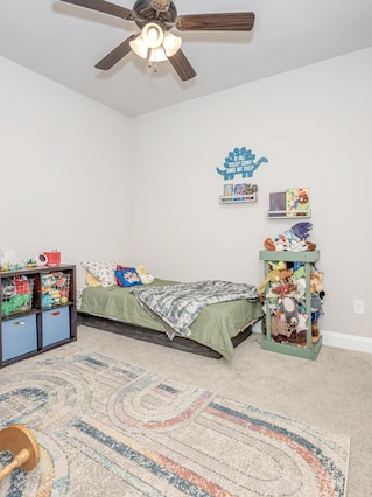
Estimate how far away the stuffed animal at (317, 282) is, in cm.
261.1
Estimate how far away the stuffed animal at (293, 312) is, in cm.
259.0
